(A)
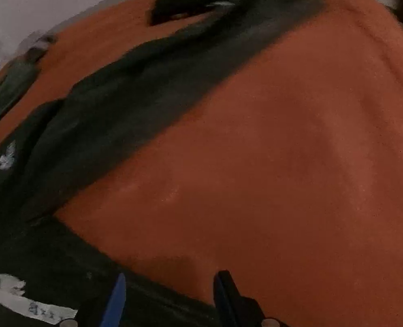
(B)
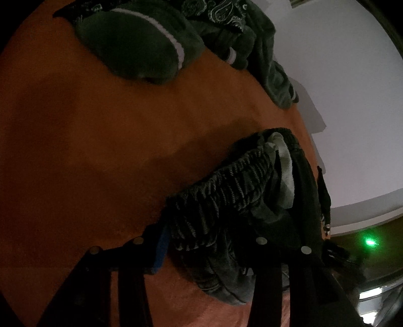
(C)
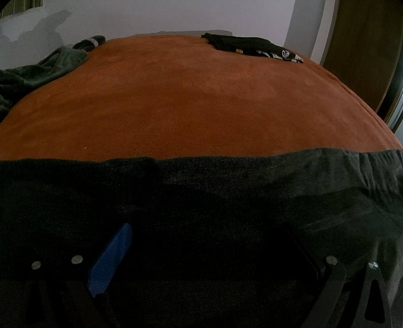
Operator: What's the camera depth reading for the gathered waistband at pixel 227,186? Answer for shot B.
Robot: About 13.1 centimeters from the camera.
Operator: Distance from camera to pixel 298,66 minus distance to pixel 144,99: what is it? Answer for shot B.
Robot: Estimated 56.7 centimeters.
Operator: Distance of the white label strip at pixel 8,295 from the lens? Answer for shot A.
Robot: Close to 24.1 centimeters.
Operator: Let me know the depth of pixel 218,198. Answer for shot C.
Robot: 11.5 centimeters, roughly.
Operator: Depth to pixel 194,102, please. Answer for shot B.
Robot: The camera is 18.1 centimeters from pixel 194,102.
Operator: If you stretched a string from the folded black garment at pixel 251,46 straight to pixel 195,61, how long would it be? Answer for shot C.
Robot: Somewhere around 28.2 centimeters.
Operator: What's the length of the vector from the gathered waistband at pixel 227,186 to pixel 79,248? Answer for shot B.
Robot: Straight line: 12.8 centimeters.
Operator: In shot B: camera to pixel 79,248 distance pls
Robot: About 7.2 centimeters.
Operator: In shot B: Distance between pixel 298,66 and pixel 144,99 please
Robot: It comes to 109.6 centimeters.
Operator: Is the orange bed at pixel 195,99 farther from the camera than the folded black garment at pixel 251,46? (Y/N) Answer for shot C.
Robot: N
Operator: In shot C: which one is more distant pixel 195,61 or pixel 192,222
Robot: Pixel 195,61, by depth.
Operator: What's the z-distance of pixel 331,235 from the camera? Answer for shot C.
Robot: About 10.4 centimeters.
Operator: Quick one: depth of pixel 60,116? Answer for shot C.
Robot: Close to 18.8 centimeters.
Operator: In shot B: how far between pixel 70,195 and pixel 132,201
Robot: Somewhere around 4.9 centimeters.
